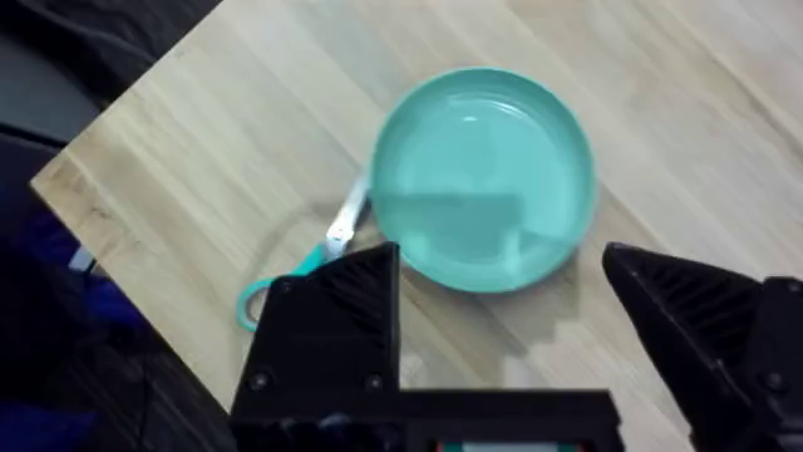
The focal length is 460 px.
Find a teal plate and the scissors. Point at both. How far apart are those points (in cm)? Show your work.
Teal plate: at (483, 176), depth ≈ 38.7 cm
Scissors: at (320, 251), depth ≈ 38.5 cm
Offset in the image plane ≈ 15.2 cm
Depth offset = 38.7 - 38.5 = 0.2 cm
Straight-line distance = √(offset in the image plane² + depth offset²) = √(15.2² + 0.2²) = 15.2 cm
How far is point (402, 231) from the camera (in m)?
0.385
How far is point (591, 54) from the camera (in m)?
0.394
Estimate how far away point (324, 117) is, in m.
0.399
